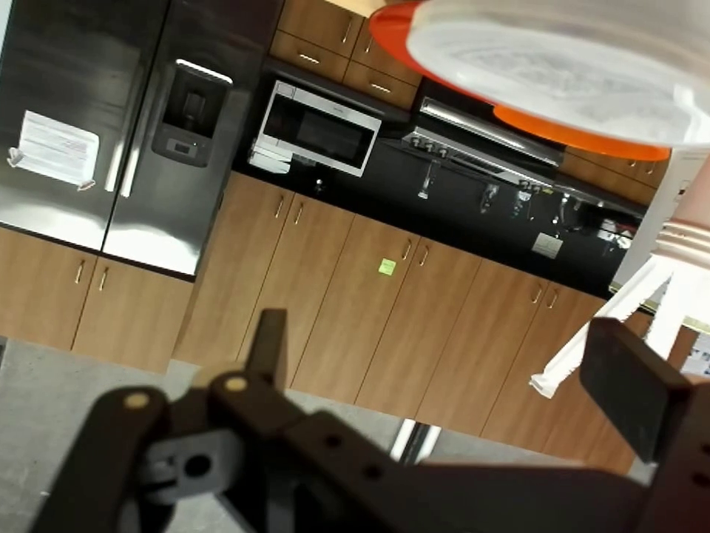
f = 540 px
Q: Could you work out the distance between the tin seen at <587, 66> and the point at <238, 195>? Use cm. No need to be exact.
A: Approximately 297 cm.
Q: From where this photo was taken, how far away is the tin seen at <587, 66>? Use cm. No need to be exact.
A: That's 12 cm.
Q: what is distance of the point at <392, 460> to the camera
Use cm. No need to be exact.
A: Roughly 8 cm.
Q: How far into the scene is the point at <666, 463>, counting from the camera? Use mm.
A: I'd estimate 90 mm.
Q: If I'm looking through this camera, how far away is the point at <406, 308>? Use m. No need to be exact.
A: Approximately 3.38 m.
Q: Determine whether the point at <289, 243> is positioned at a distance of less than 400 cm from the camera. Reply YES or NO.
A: YES
